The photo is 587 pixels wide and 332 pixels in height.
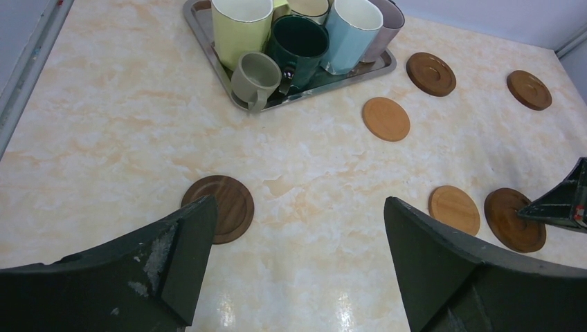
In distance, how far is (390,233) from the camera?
13.8cm

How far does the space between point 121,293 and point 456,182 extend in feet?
1.752

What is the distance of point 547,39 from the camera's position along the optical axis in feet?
2.610

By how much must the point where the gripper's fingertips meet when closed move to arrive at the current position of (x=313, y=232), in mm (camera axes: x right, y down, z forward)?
(20, 69, 250)

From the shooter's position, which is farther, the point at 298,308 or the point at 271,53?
the point at 271,53

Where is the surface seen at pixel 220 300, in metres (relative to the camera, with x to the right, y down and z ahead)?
(-0.088, 0.151, 0.335)

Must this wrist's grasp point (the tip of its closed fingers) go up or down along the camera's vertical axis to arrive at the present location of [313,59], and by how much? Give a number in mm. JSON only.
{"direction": "up", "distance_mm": 174}

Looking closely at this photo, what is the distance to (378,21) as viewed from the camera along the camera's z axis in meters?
0.462

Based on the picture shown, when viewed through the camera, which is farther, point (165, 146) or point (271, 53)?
point (271, 53)

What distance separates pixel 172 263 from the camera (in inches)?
3.87

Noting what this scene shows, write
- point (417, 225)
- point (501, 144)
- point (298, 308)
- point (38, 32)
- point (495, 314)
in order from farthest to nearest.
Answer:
1. point (501, 144)
2. point (38, 32)
3. point (298, 308)
4. point (417, 225)
5. point (495, 314)

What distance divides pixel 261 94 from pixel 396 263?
1.077ft

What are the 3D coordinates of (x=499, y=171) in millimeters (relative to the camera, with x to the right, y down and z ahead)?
(370, 9, 545)

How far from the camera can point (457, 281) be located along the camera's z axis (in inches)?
3.15

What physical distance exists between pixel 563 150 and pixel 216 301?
0.737 metres

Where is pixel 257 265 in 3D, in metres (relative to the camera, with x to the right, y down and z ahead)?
(-0.050, 0.121, 0.361)

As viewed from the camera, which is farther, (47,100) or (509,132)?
(509,132)

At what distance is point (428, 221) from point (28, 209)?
16.05 inches

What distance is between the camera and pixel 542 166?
22.92 inches

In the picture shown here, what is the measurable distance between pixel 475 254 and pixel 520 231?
0.524 metres

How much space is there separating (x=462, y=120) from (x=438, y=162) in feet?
0.433

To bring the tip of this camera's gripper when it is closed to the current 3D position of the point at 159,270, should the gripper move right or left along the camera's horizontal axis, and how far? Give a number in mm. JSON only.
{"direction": "left", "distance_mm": 42}

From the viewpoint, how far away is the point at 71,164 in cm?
35.7

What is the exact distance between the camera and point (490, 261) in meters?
0.071

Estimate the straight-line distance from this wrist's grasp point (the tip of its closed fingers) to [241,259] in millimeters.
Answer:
241

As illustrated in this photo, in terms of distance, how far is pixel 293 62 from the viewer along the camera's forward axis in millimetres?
429

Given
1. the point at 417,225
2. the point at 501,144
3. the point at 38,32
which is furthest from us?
the point at 501,144
